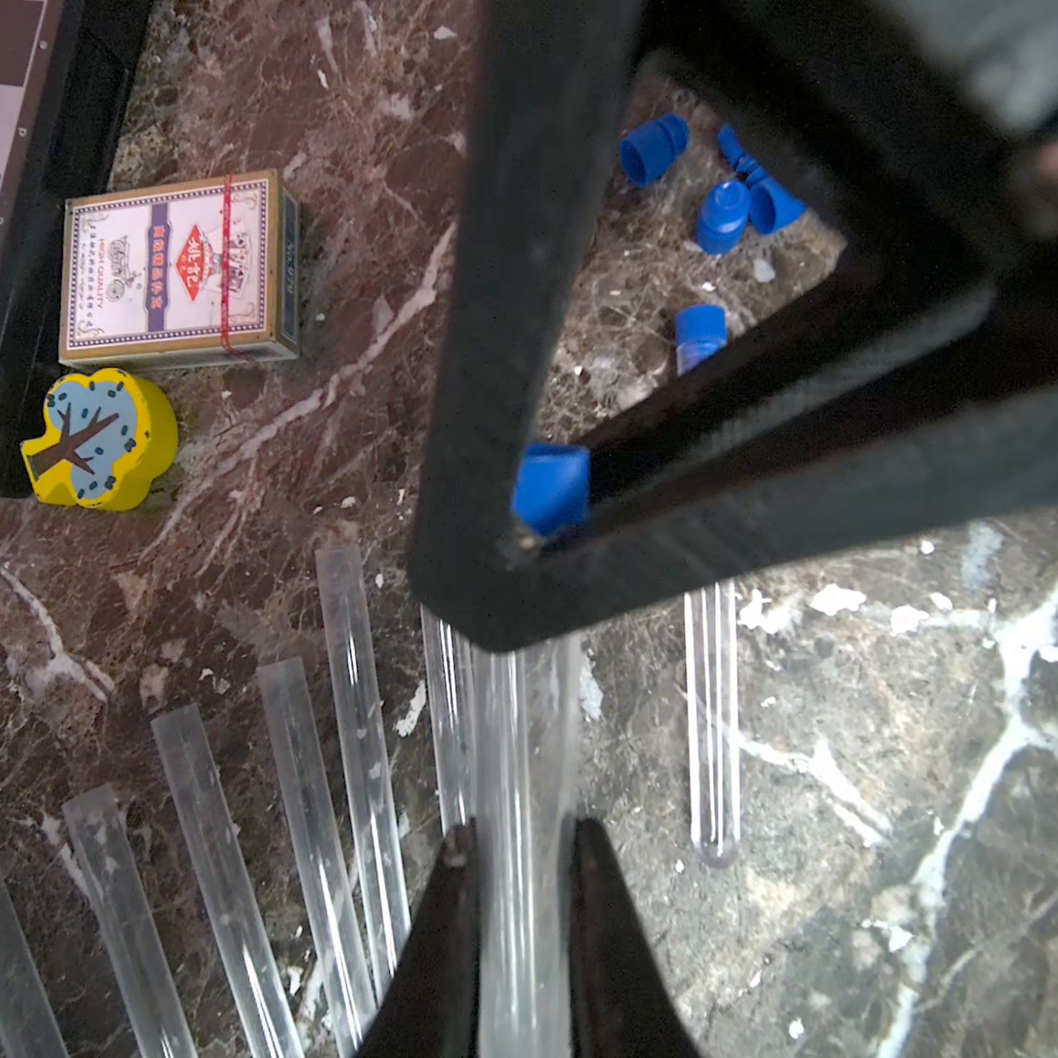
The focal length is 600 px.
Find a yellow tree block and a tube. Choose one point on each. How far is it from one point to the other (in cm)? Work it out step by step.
Yellow tree block: at (106, 450), depth ~ 21.9 cm
Tube: at (182, 743), depth ~ 21.4 cm
Gap across the image ~ 10.4 cm
Depth gap = 21.9 - 21.4 = 0.5 cm
Distance = sqrt(gap across the image**2 + depth gap**2) = sqrt(10.4**2 + 0.5**2) = 10.4 cm
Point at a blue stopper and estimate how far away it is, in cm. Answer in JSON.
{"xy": [652, 145], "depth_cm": 19.2}
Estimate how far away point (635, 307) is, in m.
0.204
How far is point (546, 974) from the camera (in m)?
0.099
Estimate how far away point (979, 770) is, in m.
0.175
